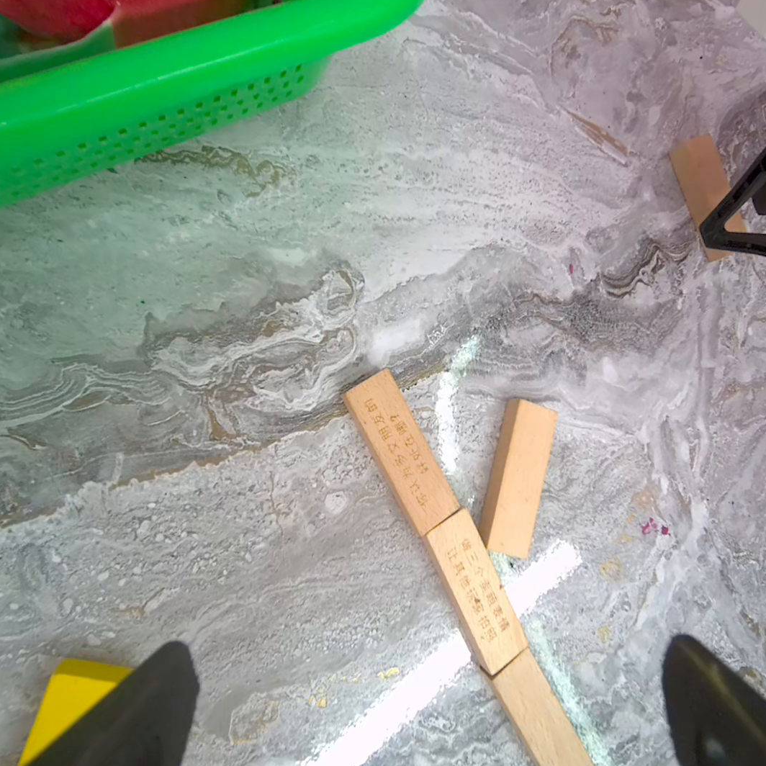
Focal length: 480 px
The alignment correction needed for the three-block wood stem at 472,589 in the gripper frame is 21 mm to the right and 104 mm down.
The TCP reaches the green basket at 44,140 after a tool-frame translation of 100 mm to the left, 85 mm up and 77 mm forward.
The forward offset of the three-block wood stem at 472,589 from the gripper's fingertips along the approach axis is 109 mm.
